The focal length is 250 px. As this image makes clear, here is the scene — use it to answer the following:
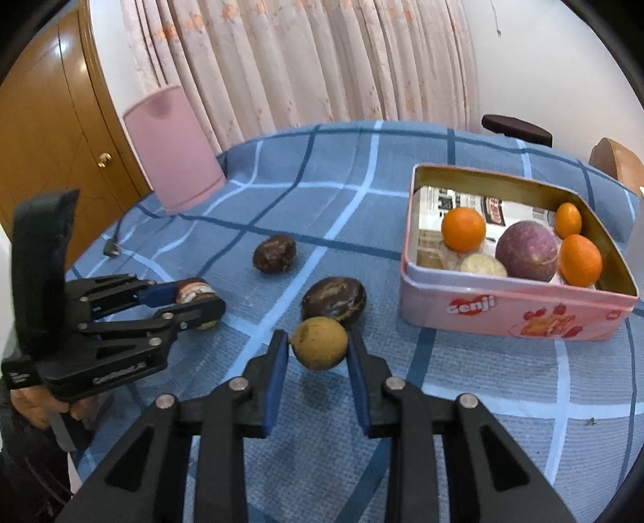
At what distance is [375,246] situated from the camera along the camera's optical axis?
8.15 inches

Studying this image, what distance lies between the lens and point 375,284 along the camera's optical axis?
0.583 feet

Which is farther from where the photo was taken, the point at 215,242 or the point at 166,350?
the point at 215,242

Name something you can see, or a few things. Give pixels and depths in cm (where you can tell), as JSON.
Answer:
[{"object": "pink tin", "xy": [511, 309], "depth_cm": 10.4}, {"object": "wooden cabinet", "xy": [51, 141]}, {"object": "cable plug", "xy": [113, 250]}, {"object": "dark brown fruit", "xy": [334, 302], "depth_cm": 14.2}, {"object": "small round tan fruit", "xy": [318, 337], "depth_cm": 10.7}]

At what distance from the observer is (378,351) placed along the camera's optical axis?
0.456ft

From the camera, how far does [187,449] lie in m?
0.058

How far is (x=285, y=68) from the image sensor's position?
838 mm

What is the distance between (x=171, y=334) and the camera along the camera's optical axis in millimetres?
124

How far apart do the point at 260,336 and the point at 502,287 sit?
15.5 centimetres

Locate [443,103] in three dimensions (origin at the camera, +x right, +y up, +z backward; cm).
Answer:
(99.8, 133.0, -137.2)

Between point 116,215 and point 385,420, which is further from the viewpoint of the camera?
point 116,215

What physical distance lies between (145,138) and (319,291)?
1.284 feet

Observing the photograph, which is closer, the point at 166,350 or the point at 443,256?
the point at 166,350

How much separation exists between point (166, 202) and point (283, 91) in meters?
0.886

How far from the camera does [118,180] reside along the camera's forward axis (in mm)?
765

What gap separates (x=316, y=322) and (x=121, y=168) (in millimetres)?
1170

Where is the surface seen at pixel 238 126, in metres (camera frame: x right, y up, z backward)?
(-0.321, 0.632, -0.874)

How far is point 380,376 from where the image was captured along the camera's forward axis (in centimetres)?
8.3
